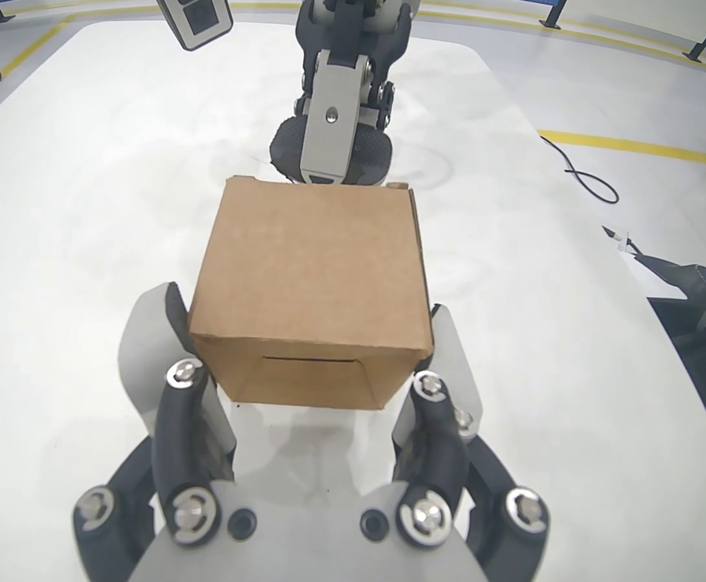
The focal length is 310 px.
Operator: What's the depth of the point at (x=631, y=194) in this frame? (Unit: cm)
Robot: 140.2
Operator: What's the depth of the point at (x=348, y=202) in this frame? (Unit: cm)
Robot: 13.1
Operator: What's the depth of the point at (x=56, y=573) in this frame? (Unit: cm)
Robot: 9.7
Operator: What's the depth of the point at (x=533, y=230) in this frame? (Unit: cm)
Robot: 27.1
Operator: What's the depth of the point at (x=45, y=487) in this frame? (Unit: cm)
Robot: 11.4
